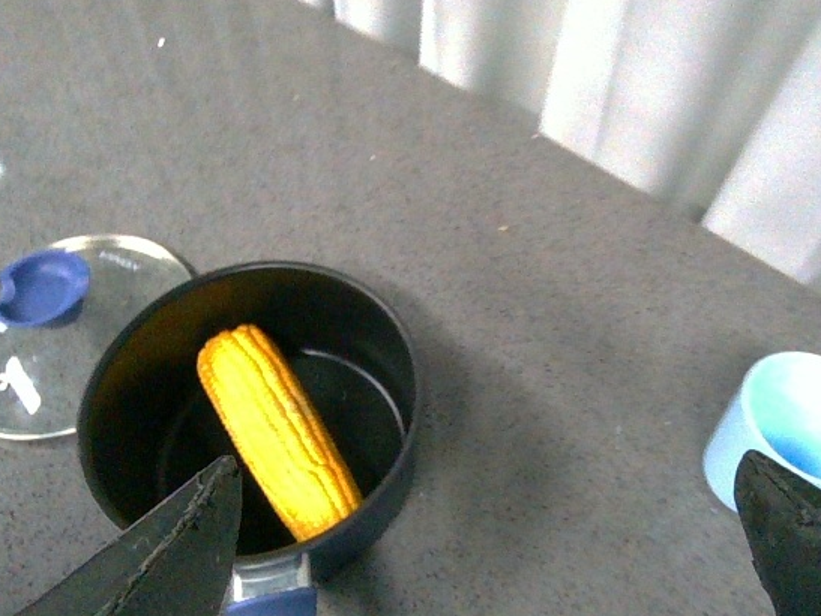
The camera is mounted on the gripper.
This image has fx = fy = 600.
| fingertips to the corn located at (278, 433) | 24.6 cm |
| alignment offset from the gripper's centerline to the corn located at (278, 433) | 9.5 cm left and 13.9 cm down |
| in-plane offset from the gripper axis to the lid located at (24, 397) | 27.9 cm left and 15.9 cm down |
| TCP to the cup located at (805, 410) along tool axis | 19.3 cm |
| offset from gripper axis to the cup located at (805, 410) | 19.8 cm right and 13.4 cm down |
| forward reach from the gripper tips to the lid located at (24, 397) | 23.8 cm |
